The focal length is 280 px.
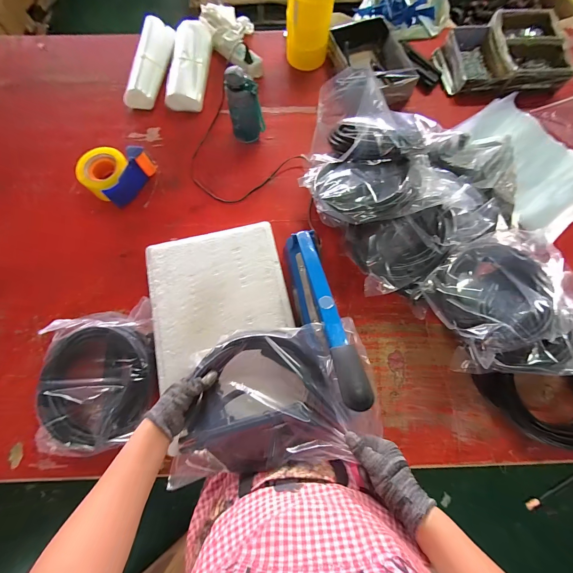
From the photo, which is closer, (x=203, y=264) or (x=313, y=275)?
(x=313, y=275)

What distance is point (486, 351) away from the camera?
0.466m

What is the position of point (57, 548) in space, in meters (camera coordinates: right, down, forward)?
(-0.240, 0.274, 0.289)

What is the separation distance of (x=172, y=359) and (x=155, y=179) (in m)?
0.454

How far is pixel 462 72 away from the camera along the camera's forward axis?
0.741 m

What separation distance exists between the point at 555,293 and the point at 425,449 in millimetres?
397

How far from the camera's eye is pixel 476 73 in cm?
77.7

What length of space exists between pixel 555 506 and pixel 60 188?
190.1cm

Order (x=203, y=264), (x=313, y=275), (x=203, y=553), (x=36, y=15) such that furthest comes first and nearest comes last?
(x=36, y=15)
(x=203, y=264)
(x=313, y=275)
(x=203, y=553)

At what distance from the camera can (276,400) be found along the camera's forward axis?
1.537 ft

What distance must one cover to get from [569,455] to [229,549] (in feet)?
2.029

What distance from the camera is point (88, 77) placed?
79.1 centimetres

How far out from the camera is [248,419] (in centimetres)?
44.8

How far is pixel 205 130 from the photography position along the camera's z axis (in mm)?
739

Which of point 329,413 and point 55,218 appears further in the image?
point 55,218

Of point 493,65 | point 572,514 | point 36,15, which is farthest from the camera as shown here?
point 36,15

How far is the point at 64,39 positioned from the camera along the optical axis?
2.581ft

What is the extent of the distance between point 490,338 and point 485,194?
0.348 meters

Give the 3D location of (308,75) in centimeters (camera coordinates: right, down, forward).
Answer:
(6.4, -61.8, 81.0)

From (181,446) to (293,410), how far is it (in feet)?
0.592

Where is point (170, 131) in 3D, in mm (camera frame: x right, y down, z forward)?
(-308, -413, 733)

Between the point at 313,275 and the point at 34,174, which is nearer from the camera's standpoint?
the point at 313,275

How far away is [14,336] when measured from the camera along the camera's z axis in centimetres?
59.0
